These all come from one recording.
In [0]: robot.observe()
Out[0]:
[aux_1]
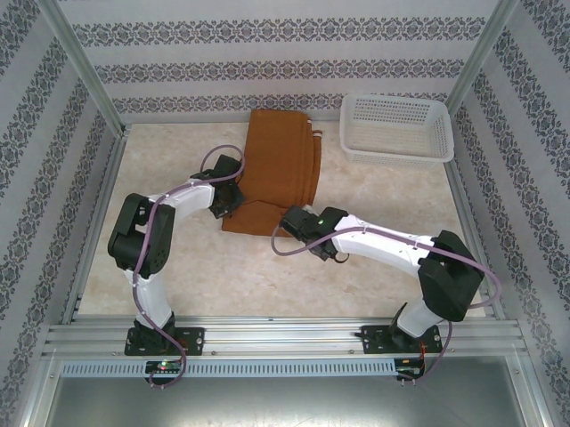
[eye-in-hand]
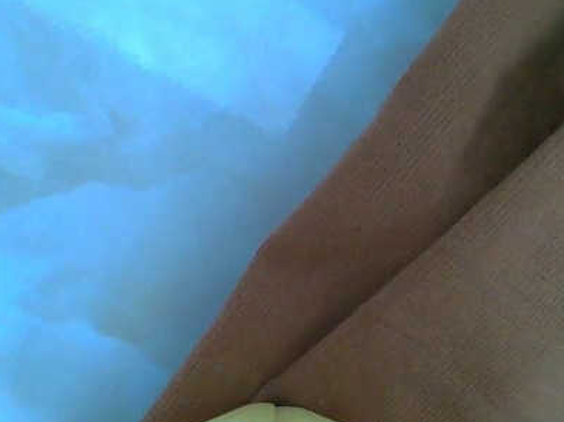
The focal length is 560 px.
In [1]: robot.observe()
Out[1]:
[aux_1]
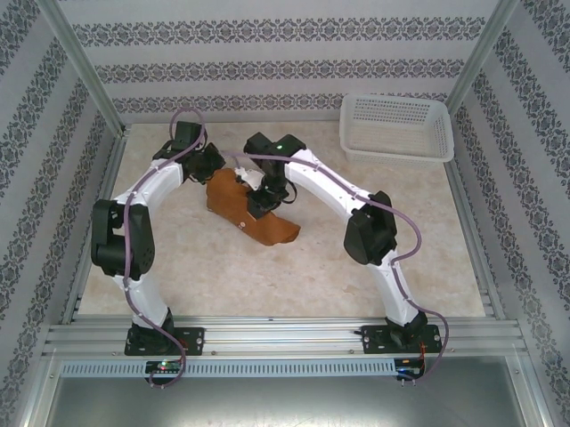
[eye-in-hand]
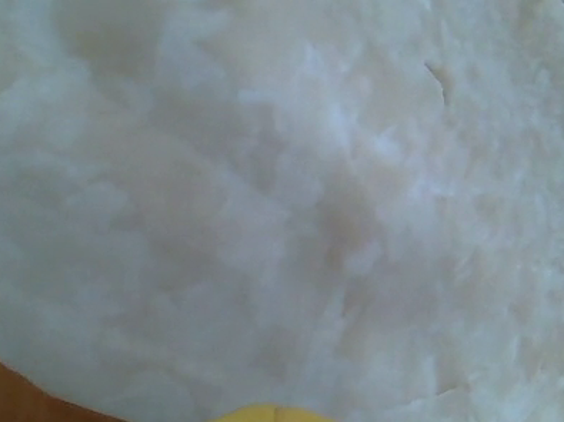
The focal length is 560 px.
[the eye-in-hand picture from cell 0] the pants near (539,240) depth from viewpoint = 10.1 centimetres
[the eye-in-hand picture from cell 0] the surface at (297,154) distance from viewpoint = 10.6 centimetres
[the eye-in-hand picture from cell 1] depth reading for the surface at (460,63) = 31.0 centimetres
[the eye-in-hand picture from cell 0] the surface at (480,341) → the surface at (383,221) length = 2.9 centimetres
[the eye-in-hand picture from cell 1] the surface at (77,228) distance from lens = 19.1 centimetres
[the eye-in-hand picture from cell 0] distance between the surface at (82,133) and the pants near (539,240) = 8.3 centimetres
